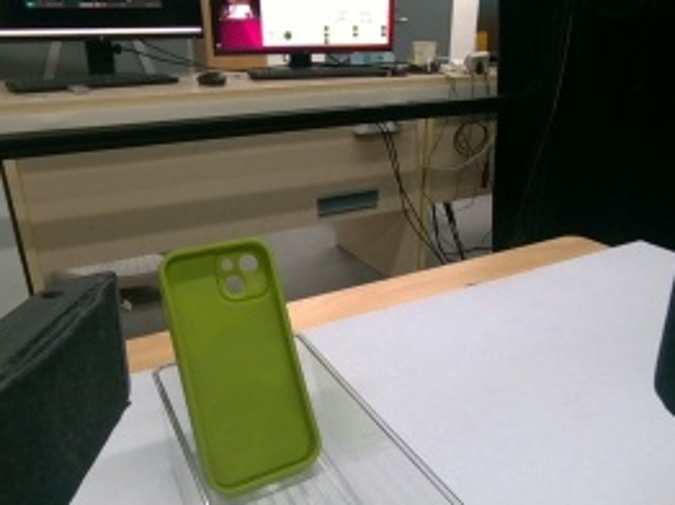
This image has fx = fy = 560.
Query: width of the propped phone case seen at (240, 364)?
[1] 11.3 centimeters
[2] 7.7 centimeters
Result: 2
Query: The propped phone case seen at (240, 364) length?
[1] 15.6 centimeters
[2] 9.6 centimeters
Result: 1
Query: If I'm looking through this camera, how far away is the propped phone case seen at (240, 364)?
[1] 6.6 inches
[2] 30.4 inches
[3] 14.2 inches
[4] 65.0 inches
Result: 3
